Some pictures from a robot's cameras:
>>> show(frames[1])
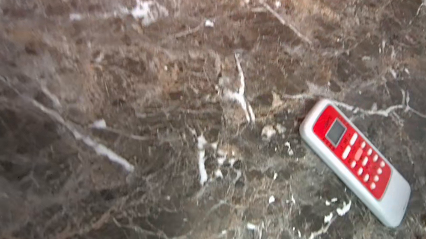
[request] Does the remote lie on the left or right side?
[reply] Right
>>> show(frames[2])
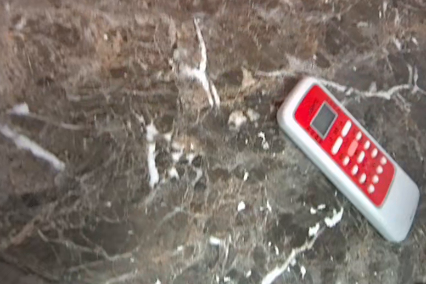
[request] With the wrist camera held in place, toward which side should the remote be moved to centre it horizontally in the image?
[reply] Left
